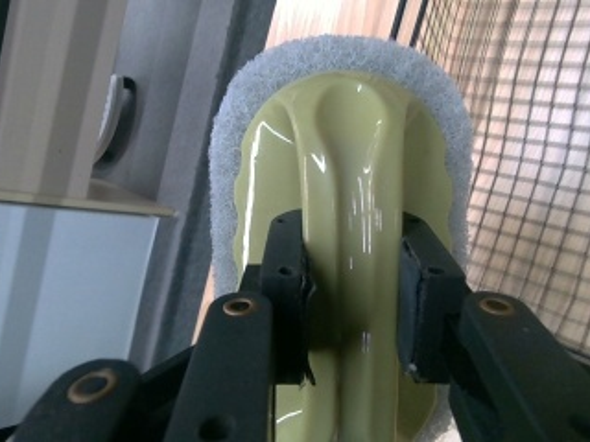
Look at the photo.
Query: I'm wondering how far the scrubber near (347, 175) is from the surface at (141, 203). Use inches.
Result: I get 56.8 inches.
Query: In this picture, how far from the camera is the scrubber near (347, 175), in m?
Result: Estimated at 0.087 metres.
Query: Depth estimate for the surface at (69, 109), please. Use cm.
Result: 113.5 centimetres or so.
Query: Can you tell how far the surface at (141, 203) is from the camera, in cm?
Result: I'd estimate 141.8 centimetres.
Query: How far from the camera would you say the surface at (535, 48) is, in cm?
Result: 26.6 centimetres from the camera.
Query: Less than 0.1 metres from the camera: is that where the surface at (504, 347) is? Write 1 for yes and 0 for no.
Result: 1
